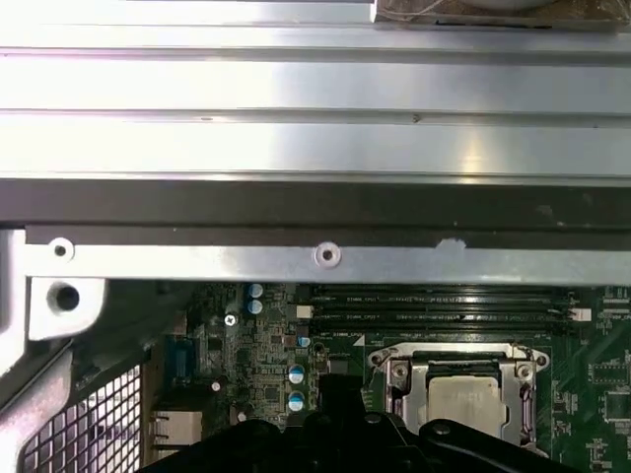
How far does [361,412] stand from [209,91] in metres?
0.212

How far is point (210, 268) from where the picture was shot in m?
0.073

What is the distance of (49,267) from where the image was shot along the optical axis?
7.3 cm

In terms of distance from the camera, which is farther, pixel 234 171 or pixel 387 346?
pixel 234 171

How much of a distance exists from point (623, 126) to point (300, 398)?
266 mm

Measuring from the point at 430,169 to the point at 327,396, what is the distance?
170 mm

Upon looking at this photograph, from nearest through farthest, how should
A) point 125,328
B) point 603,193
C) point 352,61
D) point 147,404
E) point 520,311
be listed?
point 603,193, point 125,328, point 147,404, point 520,311, point 352,61

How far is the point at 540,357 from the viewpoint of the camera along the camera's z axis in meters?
0.220

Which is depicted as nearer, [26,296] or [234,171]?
[26,296]

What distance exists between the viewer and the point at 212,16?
0.243 meters

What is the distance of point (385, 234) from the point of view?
2.86 inches

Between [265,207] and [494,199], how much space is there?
0.138ft

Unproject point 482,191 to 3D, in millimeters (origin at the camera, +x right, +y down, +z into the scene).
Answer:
(31, -9, 72)

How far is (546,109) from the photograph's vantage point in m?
0.252

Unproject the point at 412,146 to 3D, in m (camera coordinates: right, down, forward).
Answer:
(0.064, -0.061, 0.253)

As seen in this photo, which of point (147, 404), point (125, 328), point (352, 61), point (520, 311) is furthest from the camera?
point (352, 61)

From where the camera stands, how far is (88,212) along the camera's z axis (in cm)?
7.2

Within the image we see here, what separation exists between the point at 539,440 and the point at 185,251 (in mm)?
239

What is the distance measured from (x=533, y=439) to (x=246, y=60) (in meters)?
0.280

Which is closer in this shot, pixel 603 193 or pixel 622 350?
pixel 603 193

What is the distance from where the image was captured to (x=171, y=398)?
0.201 metres

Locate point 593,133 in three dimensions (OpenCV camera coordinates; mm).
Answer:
(182, -70, 252)

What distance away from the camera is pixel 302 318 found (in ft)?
0.698
